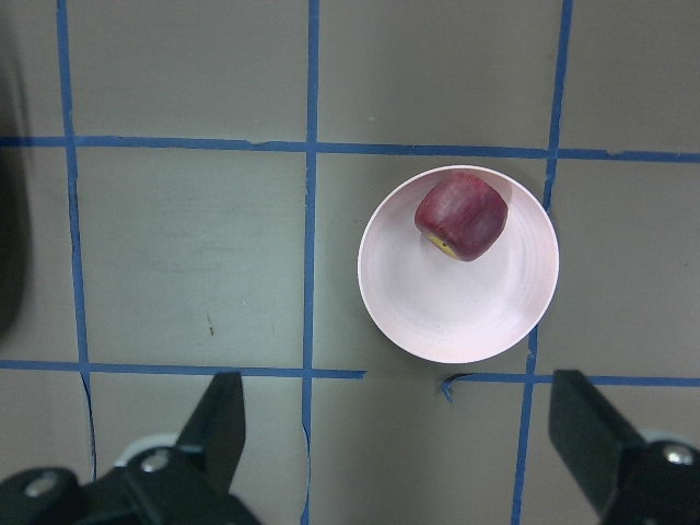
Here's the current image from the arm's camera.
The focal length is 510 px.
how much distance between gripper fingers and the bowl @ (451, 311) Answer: ~14.8 in
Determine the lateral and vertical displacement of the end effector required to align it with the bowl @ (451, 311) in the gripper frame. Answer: Right: 3.0 in, then down: 3.5 in
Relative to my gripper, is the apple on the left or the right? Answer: Right
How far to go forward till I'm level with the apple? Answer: ~11.5 in
